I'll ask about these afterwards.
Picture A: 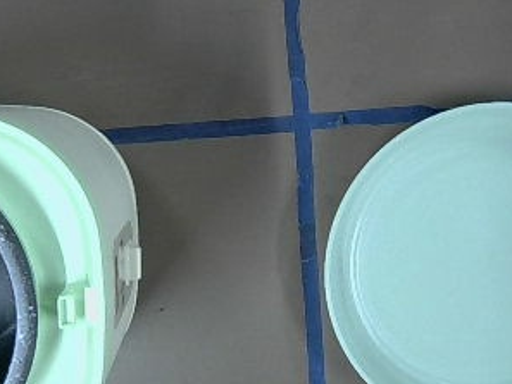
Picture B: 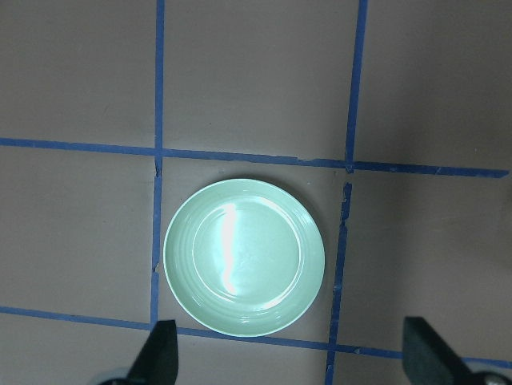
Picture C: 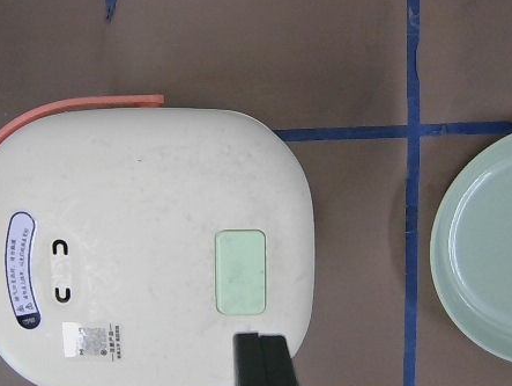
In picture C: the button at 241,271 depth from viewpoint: 27.2 centimeters
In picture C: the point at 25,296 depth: 27.5 centimeters
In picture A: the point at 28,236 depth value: 30.5 centimeters
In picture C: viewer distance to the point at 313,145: 44.3 centimeters
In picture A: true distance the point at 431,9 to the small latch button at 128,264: 23.0 centimeters
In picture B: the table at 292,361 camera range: 50.0 centimeters
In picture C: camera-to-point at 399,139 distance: 44.2 centimeters
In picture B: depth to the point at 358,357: 49.0 centimeters
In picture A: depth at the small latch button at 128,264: 41.0 centimeters
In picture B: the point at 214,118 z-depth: 46.5 centimeters
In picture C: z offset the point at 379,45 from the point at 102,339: 14.9 centimeters
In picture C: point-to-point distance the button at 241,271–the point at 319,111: 20.6 centimeters
